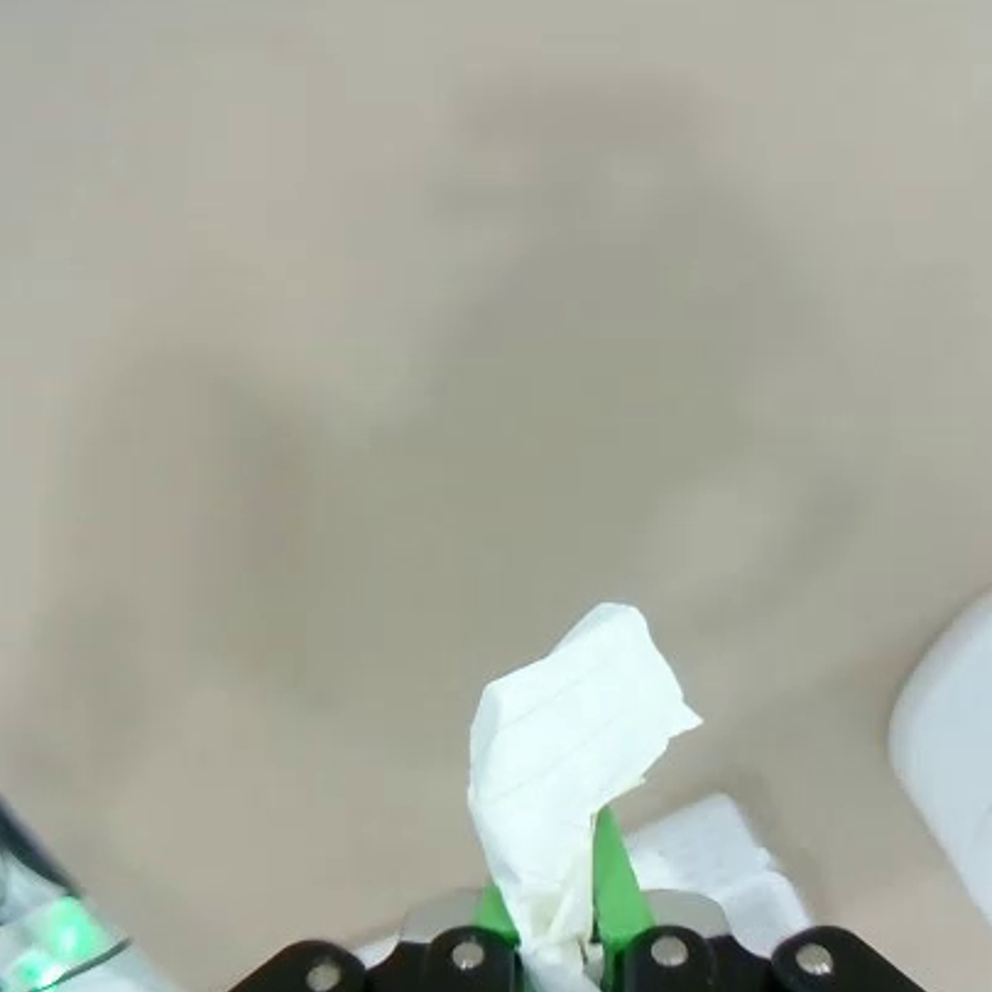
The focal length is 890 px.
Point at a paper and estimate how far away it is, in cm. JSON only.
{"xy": [571, 731], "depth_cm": 11.8}
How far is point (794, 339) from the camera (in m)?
0.321
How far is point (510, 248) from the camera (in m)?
0.300
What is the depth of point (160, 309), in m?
0.296
